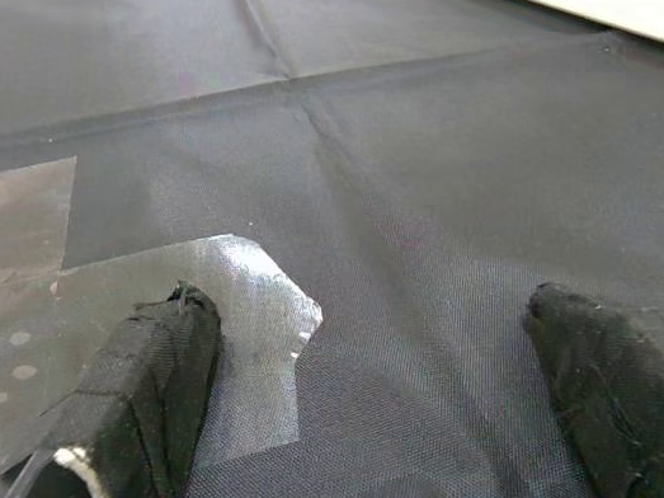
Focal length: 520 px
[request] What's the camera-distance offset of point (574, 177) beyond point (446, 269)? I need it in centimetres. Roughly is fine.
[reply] 3 cm.
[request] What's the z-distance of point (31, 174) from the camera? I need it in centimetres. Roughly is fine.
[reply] 17 cm.
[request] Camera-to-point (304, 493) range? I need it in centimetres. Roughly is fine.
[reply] 9 cm.
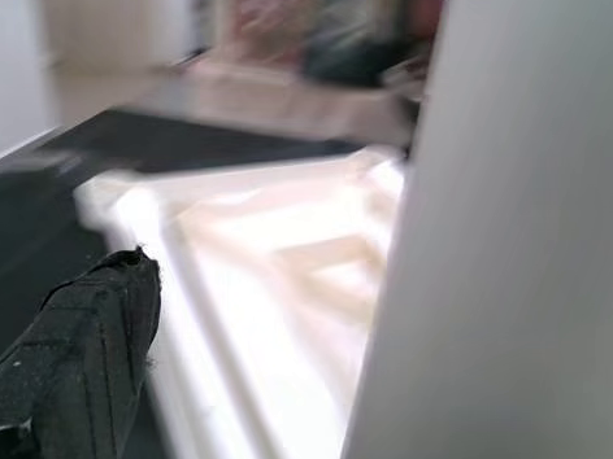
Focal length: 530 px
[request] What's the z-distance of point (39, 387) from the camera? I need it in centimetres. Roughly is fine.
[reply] 6 cm.
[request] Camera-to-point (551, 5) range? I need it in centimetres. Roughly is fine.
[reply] 4 cm.
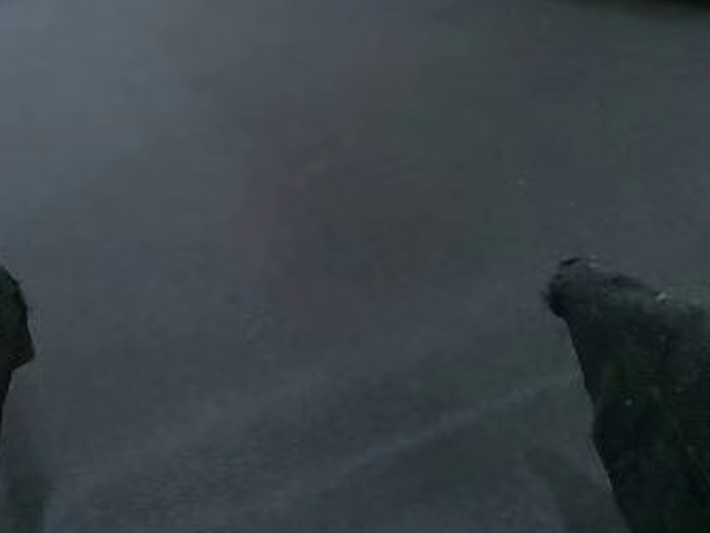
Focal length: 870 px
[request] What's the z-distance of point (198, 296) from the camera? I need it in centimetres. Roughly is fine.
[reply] 15 cm.
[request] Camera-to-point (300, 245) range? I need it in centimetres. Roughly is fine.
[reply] 16 cm.
